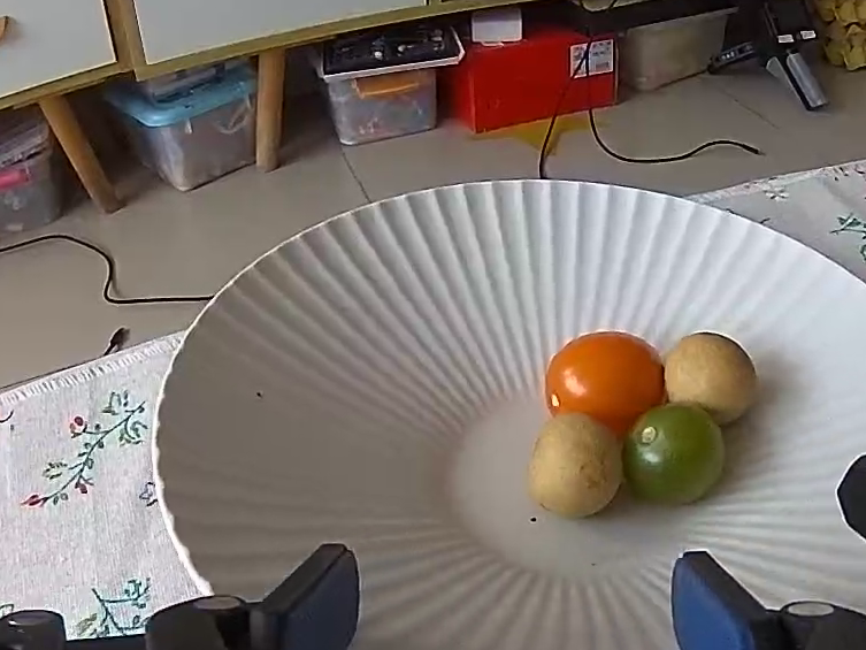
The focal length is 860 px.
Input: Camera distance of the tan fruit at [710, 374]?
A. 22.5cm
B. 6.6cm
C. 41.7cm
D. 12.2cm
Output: A
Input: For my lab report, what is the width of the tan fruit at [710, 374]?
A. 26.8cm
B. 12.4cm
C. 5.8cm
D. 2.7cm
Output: D
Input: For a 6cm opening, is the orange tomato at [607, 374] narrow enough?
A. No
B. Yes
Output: B
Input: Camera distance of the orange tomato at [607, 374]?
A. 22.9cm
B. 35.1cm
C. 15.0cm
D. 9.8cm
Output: A
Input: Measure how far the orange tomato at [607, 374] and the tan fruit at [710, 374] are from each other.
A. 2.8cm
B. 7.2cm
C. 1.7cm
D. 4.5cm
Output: A
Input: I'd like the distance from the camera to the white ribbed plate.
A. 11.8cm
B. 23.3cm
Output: B
